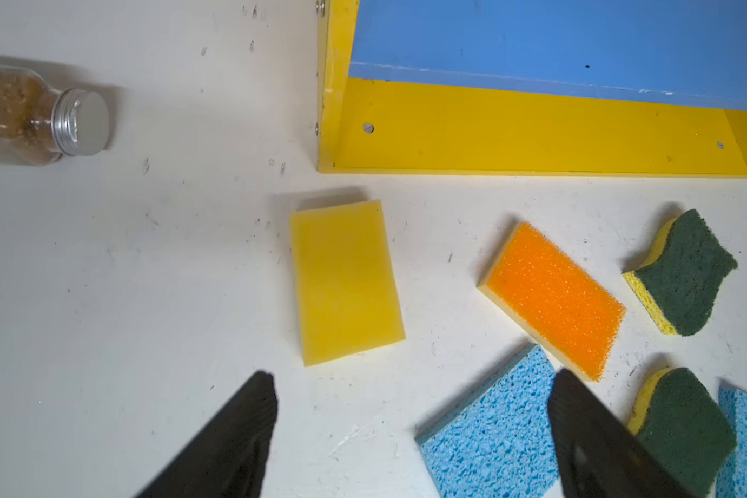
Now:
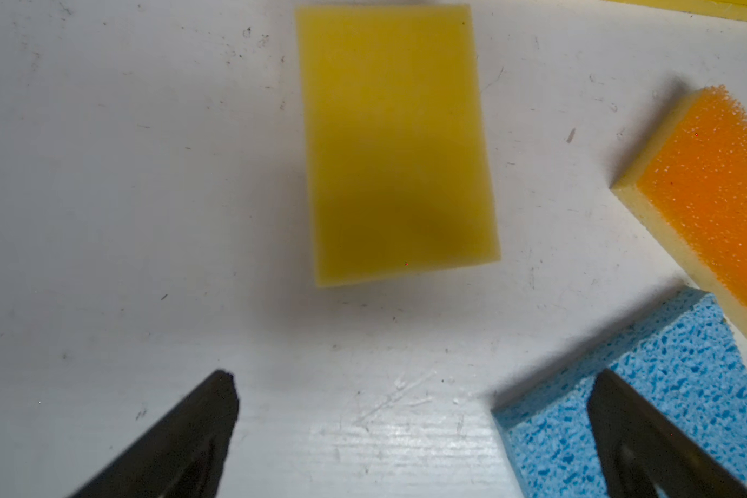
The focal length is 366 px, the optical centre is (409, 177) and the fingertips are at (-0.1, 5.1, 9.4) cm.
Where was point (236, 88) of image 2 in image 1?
[252, 255]
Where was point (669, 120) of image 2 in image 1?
[506, 242]
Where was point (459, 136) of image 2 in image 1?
[378, 272]
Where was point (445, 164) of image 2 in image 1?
[371, 288]
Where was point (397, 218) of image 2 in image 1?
[347, 322]
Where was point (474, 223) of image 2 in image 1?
[390, 320]
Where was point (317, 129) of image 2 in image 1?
[302, 277]
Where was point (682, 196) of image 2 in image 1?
[511, 288]
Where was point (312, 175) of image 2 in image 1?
[300, 303]
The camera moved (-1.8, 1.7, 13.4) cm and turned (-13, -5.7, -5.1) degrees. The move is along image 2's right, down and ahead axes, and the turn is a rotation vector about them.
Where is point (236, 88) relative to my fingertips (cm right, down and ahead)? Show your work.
In image 1: (252, 255)
Lens distortion: small, but non-square pixels can throw off triangulation
Estimated depth ≈ 15.8 cm
Right of the camera ≈ -7.5 cm
Down from the camera ≈ -3.6 cm
From the fingertips = (right, down, depth) - fingertips = (-7.5, -3.6, 15.8) - (-0.1, 5.1, 9.4) = (-7.4, -8.7, 6.4) cm
Would the fingertips close on that exact spot? no
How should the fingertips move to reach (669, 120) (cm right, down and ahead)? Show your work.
In image 1: (506, 242)
Lens distortion: small
Without the rotation = (506, 242) rotated by (13, 5.7, 5.1) degrees = (542, 169)
Disparity in x = 542 - 669 = -127 px
Pixels from centre = 542 - 409 = 133 px
Depth = (focal length · move right - pixels from centre · move ahead) / disparity = (366 · (-1.8) - 133 · 13.4) / (-127) = (-658.8 - 1782.2) / (-127) = -2441 / (-127) = 19.2 cm
Right of the camera ≈ 13.7 cm
Down from the camera ≈ -2.8 cm
From the fingertips = (right, down, depth) - fingertips = (13.7, -2.8, 19.2) - (-0.1, 5.1, 9.4) = (13.8, -7.9, 9.8) cm
Would the fingertips close on that exact spot? no
